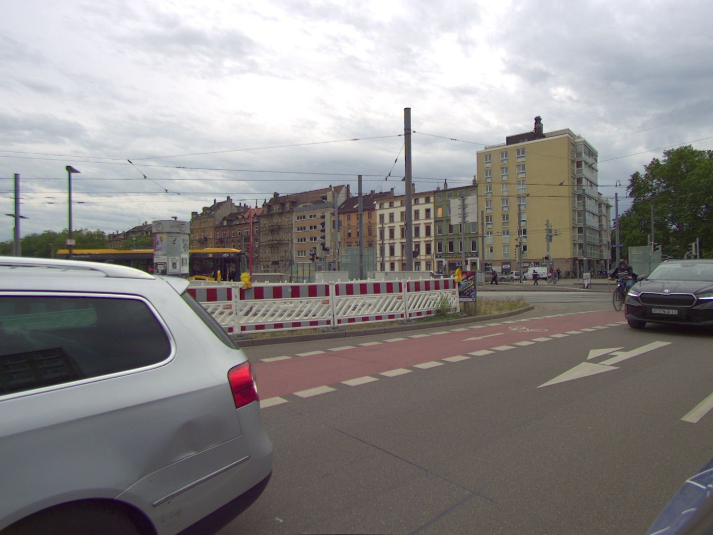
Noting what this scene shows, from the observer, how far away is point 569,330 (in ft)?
32.7

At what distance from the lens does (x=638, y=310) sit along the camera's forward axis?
10111 millimetres

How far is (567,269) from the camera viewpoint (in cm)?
7258

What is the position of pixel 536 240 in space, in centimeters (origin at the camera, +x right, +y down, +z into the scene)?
(3046, -443, 7550)

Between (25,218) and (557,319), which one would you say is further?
(25,218)

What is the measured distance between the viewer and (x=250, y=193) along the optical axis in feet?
84.1

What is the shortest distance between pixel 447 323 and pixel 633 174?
79.5 m

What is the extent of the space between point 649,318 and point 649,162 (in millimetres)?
79727

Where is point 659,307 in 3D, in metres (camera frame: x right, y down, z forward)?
(6.53, 0.84, 9.71)

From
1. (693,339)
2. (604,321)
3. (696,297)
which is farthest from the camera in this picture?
(604,321)

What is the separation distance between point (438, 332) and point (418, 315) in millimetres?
1587

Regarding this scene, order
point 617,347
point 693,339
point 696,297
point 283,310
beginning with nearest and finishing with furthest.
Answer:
1. point 617,347
2. point 693,339
3. point 696,297
4. point 283,310

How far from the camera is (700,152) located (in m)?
68.8

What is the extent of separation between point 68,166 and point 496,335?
1405cm

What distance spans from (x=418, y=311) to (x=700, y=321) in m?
5.84

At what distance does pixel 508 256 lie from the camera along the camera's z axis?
3092 inches

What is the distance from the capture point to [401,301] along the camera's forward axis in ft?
41.6

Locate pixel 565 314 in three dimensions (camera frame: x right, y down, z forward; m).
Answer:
(6.08, 1.33, 13.03)

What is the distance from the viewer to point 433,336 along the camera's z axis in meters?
9.20

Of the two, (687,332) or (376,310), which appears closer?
(687,332)

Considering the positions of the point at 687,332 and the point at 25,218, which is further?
the point at 25,218

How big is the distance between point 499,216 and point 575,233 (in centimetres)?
1248

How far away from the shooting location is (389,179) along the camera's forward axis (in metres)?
20.3
